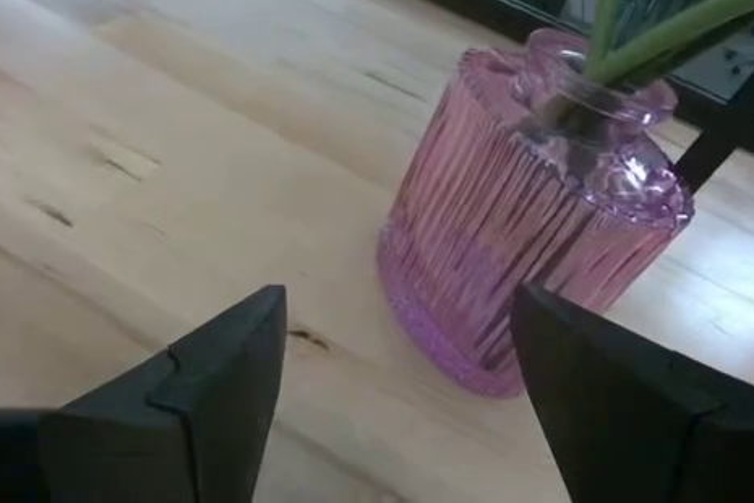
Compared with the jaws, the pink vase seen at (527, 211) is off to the right.
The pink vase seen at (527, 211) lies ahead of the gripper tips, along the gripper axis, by 0.009 m.
